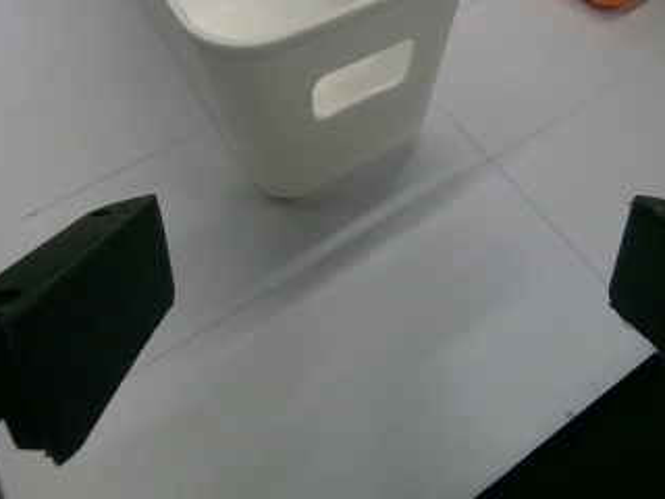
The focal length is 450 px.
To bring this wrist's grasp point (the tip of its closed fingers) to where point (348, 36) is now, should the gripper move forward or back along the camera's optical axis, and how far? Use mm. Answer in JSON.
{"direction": "forward", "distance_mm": 27}

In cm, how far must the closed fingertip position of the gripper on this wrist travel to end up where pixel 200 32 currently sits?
7.5

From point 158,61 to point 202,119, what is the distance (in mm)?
51

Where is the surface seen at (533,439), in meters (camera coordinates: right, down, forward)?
(0.075, 0.071, 0.162)

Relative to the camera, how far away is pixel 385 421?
0.168 meters

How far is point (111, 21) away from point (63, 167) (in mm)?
101

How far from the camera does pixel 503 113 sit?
225mm

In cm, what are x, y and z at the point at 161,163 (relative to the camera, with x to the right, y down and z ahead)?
(-8.2, -4.2, 22.3)

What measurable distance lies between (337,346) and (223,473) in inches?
2.40

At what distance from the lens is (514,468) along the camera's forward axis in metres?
0.158

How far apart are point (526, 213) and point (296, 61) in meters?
0.127

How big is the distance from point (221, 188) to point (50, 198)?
0.079 metres

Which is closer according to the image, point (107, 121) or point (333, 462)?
point (333, 462)

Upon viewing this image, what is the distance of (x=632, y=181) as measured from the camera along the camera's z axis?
20.5 centimetres

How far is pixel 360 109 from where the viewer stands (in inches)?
6.71

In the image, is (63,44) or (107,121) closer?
(107,121)

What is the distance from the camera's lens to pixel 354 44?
13.8 cm

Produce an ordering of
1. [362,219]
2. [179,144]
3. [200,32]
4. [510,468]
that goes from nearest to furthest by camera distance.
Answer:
1. [200,32]
2. [510,468]
3. [362,219]
4. [179,144]

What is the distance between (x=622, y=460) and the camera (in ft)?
0.515

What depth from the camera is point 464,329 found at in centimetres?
18.0

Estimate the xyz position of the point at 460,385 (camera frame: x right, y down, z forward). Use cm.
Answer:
(5.0, 5.3, 17.2)

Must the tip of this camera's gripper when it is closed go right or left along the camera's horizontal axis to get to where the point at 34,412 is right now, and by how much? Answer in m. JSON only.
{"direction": "left", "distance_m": 0.050}

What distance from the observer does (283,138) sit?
163mm

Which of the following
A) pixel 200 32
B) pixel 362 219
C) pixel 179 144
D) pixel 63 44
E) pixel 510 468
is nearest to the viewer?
pixel 200 32

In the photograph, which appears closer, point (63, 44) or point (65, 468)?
point (65, 468)

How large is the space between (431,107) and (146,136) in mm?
144

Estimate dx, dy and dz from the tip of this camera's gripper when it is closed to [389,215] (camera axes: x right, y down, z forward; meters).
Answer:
(0.014, -0.011, 0.097)
